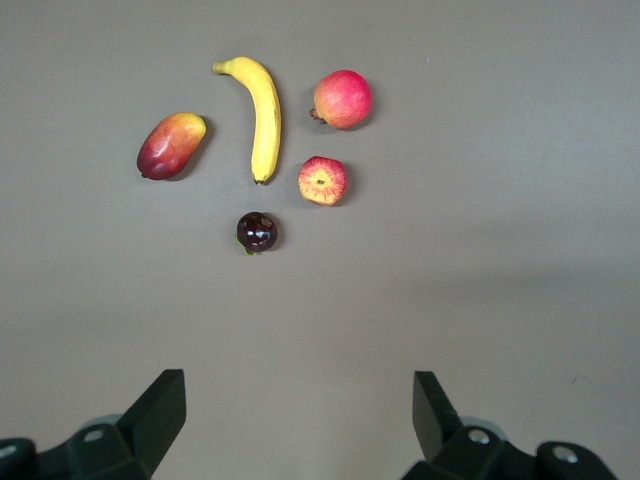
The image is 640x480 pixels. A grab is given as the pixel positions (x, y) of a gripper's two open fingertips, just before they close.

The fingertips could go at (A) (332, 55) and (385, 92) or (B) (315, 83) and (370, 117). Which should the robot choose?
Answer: B

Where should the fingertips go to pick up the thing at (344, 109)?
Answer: [[333, 130], [349, 68]]

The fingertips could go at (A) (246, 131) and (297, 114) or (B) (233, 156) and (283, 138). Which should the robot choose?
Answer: A

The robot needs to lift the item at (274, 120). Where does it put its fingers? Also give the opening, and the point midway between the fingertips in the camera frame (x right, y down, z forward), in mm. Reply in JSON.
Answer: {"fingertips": [[252, 119], [288, 104]], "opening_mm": 58, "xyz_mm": [-79, -198, 578]}

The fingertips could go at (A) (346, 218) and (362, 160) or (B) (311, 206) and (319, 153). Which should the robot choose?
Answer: B

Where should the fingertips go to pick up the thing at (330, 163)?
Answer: [[315, 210], [331, 152]]

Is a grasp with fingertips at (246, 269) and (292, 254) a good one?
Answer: No

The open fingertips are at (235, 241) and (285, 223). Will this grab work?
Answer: Yes

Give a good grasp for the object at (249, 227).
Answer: [[249, 206], [269, 256]]

